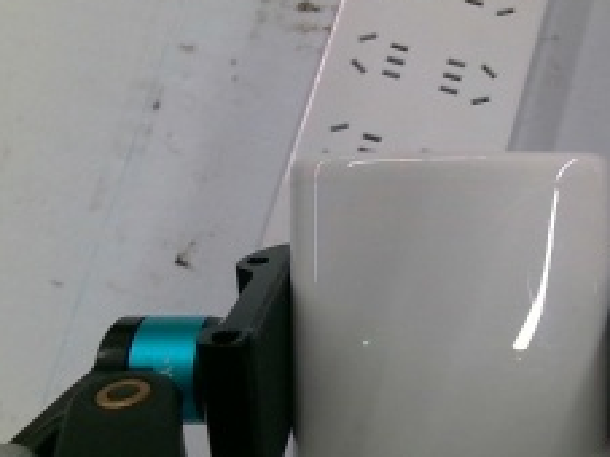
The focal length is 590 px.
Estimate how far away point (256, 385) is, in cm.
7.6
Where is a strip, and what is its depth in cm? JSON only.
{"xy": [452, 41], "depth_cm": 24.9}
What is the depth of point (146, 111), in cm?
27.4
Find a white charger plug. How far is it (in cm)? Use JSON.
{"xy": [452, 323], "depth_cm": 9.1}
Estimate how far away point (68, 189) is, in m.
0.270
